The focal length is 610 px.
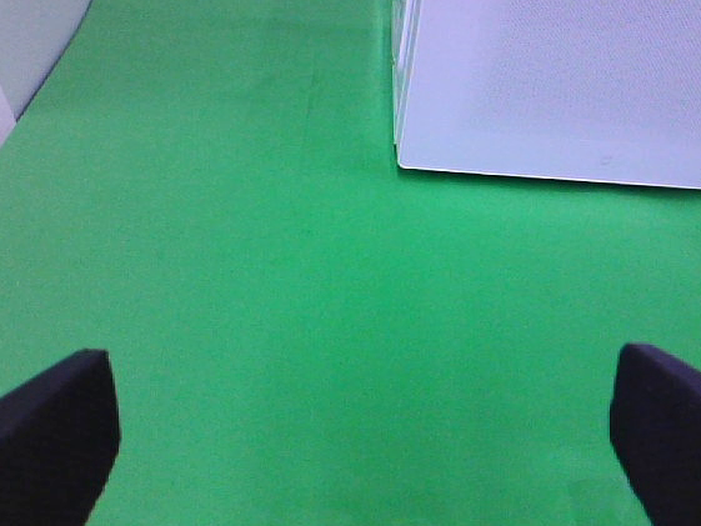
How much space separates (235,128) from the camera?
579 millimetres

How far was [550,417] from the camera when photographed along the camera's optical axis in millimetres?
401

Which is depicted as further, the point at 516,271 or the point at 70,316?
the point at 516,271

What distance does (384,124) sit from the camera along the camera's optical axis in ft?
1.938

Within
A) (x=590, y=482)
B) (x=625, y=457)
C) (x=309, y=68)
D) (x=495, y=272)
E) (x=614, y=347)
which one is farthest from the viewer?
(x=309, y=68)

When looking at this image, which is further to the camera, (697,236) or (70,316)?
(697,236)

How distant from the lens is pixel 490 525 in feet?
1.175

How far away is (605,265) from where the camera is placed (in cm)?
48.7

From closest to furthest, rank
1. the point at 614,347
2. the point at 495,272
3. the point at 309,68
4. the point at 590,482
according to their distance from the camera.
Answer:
1. the point at 590,482
2. the point at 614,347
3. the point at 495,272
4. the point at 309,68

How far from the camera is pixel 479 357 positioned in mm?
427

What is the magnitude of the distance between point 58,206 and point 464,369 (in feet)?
1.131

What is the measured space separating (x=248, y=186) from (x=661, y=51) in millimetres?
340

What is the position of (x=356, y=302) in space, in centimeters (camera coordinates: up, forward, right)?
(-2.9, 45.4, 0.5)

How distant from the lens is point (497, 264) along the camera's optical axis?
0.482 meters

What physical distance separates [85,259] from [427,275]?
0.847 feet

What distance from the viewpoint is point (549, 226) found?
51.1 centimetres

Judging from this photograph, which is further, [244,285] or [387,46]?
[387,46]

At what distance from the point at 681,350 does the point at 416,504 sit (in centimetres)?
22.3

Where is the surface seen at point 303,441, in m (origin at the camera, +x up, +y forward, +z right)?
(-0.109, 0.386, -0.029)

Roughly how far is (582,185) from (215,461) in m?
0.382

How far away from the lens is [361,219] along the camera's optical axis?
509mm

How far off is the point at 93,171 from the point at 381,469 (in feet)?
1.147

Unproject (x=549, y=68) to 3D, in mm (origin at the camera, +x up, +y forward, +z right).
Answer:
(146, 454, 149)
